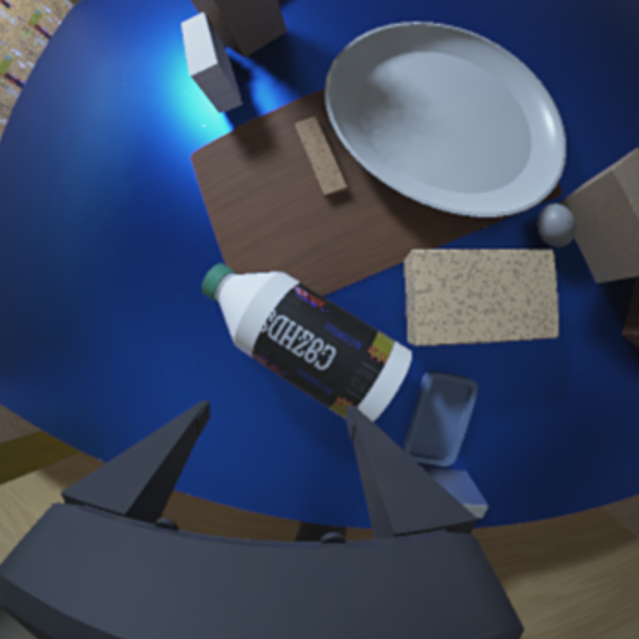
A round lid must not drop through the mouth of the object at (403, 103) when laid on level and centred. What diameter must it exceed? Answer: About 241 mm.
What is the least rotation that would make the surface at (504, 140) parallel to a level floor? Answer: About 0°.
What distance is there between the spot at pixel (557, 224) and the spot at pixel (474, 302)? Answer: About 117 mm.
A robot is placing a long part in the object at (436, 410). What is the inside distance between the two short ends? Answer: About 72 mm.
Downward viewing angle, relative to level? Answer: About 83°.
